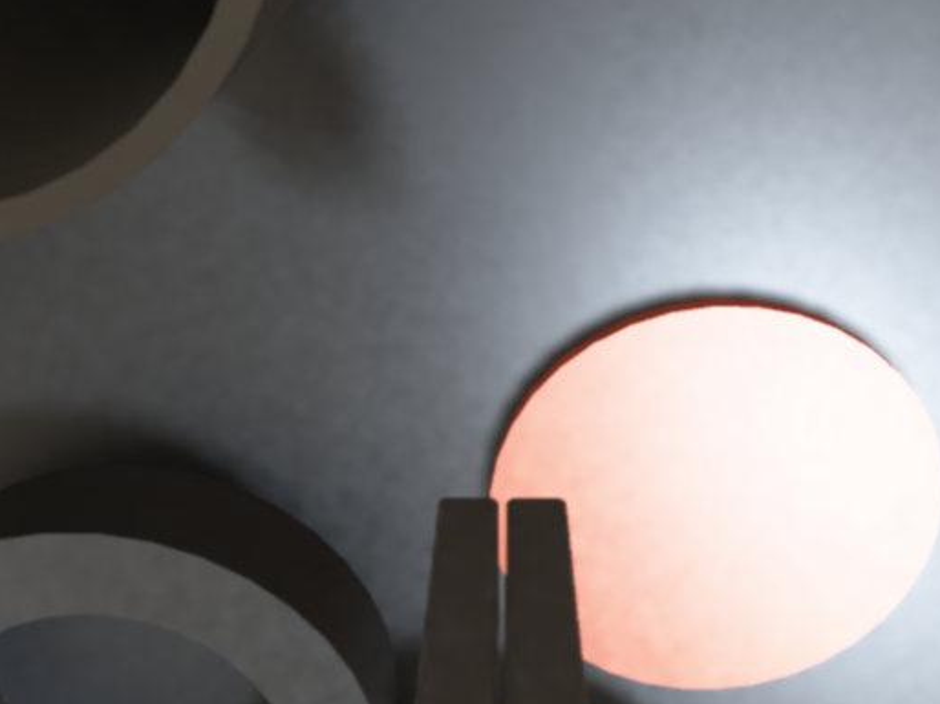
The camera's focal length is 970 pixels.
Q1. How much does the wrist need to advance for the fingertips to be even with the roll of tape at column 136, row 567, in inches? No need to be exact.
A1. 2 inches

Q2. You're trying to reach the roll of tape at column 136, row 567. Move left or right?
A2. left

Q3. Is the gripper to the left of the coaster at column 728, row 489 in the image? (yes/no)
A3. yes

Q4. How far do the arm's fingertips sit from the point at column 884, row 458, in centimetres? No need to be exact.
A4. 10 centimetres

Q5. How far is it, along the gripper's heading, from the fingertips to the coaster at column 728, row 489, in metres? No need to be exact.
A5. 0.06 metres

